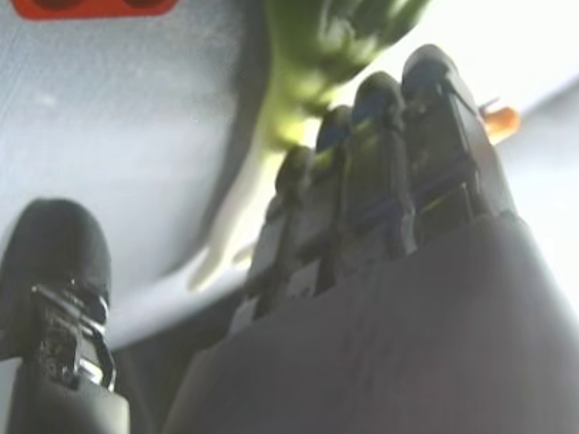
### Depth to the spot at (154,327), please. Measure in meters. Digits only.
0.778

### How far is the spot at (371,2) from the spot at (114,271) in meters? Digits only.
0.289

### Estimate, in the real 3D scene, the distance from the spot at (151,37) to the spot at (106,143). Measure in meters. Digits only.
0.056

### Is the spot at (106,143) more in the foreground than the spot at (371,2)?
no

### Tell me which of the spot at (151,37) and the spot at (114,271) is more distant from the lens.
spot at (114,271)

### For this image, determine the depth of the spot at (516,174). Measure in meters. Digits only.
0.507

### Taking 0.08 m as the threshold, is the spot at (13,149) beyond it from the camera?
yes

